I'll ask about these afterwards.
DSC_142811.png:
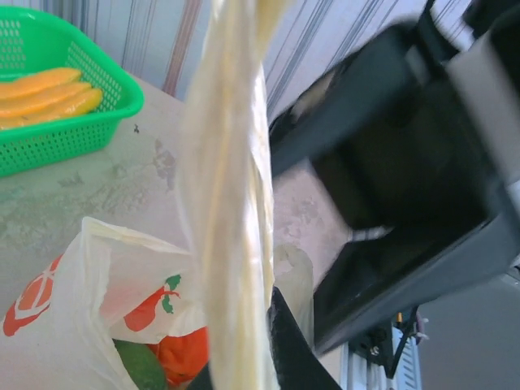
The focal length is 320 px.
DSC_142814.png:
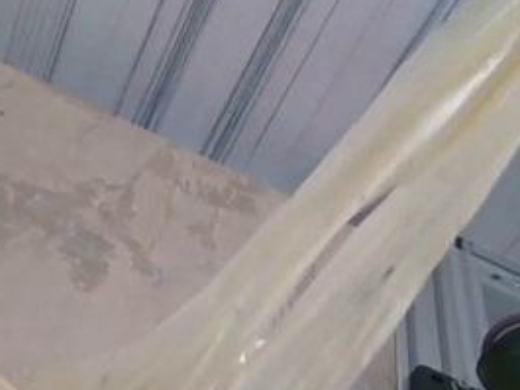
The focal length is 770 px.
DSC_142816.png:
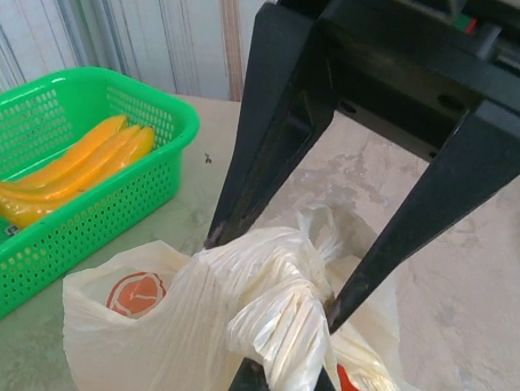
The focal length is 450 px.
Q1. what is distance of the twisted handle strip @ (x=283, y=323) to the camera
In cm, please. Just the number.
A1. 7.9

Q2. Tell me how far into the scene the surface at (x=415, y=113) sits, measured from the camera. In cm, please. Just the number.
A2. 15.6

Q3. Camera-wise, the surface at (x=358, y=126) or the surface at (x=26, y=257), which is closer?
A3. surface at (x=26, y=257)

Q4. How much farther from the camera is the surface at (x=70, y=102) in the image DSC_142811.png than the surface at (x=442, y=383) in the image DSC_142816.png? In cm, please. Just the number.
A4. 8.8

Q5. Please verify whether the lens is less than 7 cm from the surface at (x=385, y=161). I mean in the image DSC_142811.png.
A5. No.

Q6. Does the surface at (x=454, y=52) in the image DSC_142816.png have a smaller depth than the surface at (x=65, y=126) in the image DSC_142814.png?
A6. Yes.

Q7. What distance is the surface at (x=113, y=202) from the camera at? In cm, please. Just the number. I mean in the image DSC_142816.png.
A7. 45.4

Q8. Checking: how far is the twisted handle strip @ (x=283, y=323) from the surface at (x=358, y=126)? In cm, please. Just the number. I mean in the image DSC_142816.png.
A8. 59.6

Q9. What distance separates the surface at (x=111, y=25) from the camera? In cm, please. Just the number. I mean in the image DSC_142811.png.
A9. 67.4

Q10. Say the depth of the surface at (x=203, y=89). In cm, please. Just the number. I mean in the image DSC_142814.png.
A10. 72.5

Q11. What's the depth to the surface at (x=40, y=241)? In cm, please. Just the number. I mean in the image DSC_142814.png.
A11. 51.5

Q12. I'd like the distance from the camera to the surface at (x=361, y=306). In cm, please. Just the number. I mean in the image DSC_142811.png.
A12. 9.5

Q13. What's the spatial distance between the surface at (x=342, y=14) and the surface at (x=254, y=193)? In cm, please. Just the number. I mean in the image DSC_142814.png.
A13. 17.0

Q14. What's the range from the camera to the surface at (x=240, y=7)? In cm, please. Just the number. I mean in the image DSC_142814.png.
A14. 68.1

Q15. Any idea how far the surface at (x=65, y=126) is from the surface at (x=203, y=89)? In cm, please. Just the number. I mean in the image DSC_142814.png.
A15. 14.9

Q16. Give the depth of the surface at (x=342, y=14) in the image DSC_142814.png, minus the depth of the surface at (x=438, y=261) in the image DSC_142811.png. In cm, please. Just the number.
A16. 57.7

